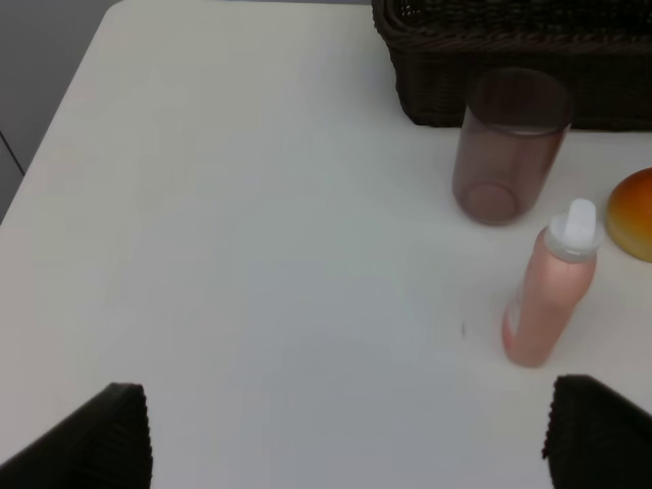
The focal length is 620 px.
**Question:** the cup at x=520, y=109, width
Reply in plain English.
**Answer:** It's about 6.4 centimeters across.

**Question:** how long the cup at x=520, y=109 is? Reply in plain English.
**Answer:** 11.0 centimeters.

**Question:** Report the depth value at the pink bottle at x=560, y=270. Reply in plain English.
**Answer:** Estimated at 33.0 centimeters.

**Question:** How much is the distance from the pink bottle at x=560, y=270 to the dark brown basket at x=589, y=43? Reply in plain English.
**Answer:** About 20.0 centimeters.

